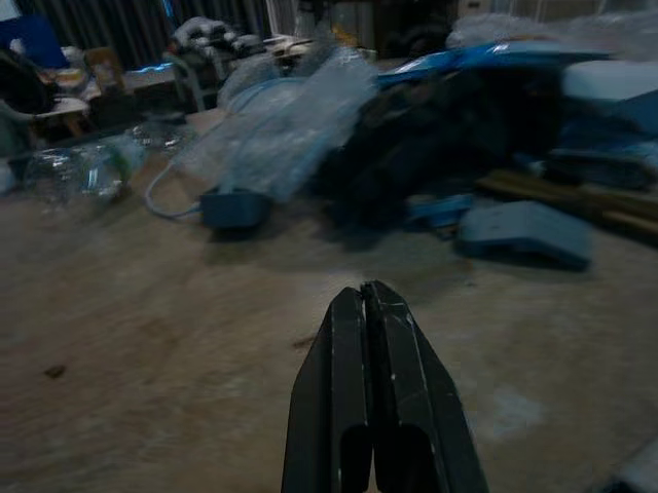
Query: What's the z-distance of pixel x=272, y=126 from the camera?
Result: Estimated at 33.1 cm.
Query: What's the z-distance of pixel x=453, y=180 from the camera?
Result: Estimated at 35.9 cm.
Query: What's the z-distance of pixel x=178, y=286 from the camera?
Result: Estimated at 28.0 cm.
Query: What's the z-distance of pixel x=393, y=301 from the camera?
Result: Estimated at 9.1 cm.
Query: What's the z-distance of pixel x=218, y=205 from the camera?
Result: Estimated at 31.6 cm.
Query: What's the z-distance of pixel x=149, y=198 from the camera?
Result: Estimated at 39.6 cm.
